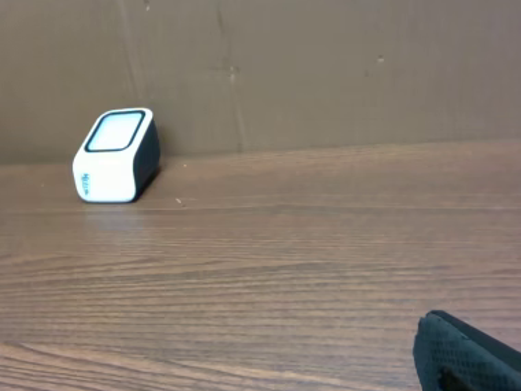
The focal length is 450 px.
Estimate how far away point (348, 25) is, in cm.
54.9
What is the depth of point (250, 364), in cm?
31.5
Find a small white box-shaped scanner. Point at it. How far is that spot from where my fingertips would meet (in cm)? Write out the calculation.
Where the fingertips would meet: at (203, 331), depth ≈ 9.5 cm
Small white box-shaped scanner: at (115, 165), depth ≈ 56.2 cm
Forward = object depth - fingertip depth = 56.2 - 9.5 = 46.7 cm
Right of the fingertips ≈ -11.2 cm
Down from the fingertips ≈ -3.8 cm
Straight-line distance = sqrt(forward^2 + right^2 + down^2) = sqrt(46.7^2 + (-11.2)^2 + (-3.8)^2) = 48.2 cm
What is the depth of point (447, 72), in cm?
53.9
